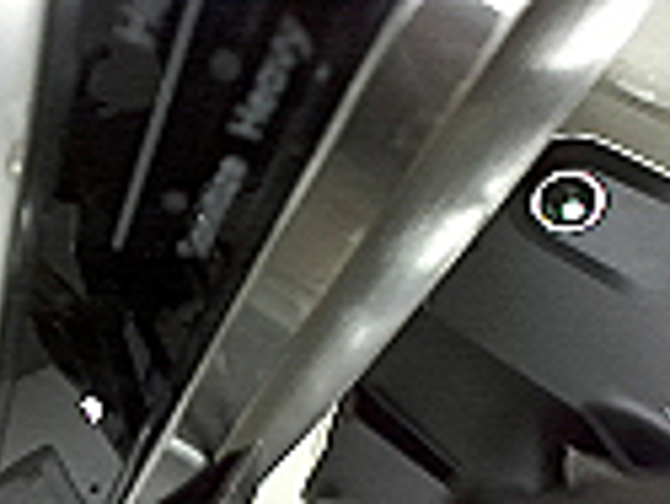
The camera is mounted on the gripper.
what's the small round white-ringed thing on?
a dark grey panel
Find the distance between the point at (227, 40) and the camera. I need it in m.
Estimated at 0.097 meters.
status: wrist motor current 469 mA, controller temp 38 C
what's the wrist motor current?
469 mA
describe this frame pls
A blurry, tilted close-up of a shiny metal bar running diagonally, with a black panel with pale lettering on its left and a dark grey part with a white-ringed circle on its right.
Between the point at (195, 201) and the point at (142, 34), which is further from where the shot was taken?
That's the point at (195, 201).
If you measured from the camera, would the point at (404, 463) or the point at (222, 158) be closer?
The nearer one is the point at (222, 158).
What's the z-distance of the point at (656, 388) from the camera? I need it in m.
0.428 meters.
